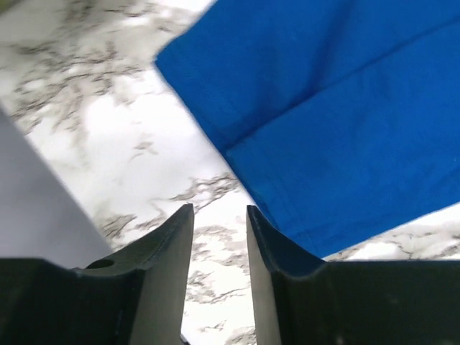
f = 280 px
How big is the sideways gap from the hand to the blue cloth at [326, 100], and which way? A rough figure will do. Right: 70 millimetres
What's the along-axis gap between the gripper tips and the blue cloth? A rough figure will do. Around 78 millimetres
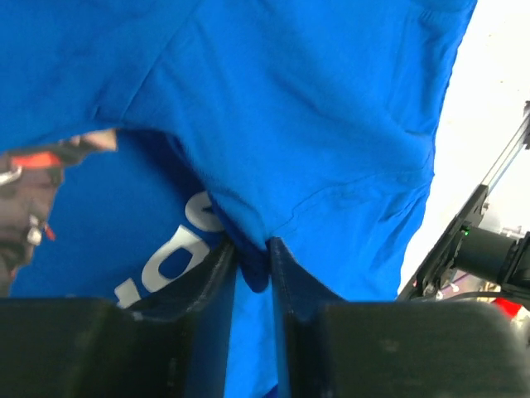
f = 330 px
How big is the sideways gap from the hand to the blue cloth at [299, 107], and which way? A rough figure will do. Right: 21 millimetres
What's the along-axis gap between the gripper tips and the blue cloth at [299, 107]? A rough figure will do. Around 42 millimetres
